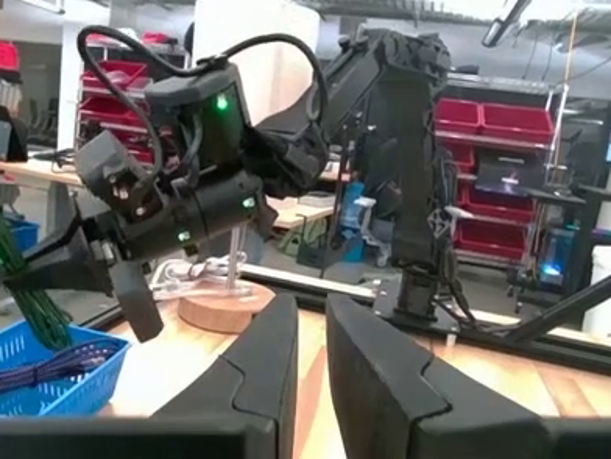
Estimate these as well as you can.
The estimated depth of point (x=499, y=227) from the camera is 13.8ft.
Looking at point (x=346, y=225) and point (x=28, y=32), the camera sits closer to point (x=346, y=225).
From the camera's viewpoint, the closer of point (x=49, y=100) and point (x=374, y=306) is point (x=374, y=306).
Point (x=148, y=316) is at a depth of 1.1ft.
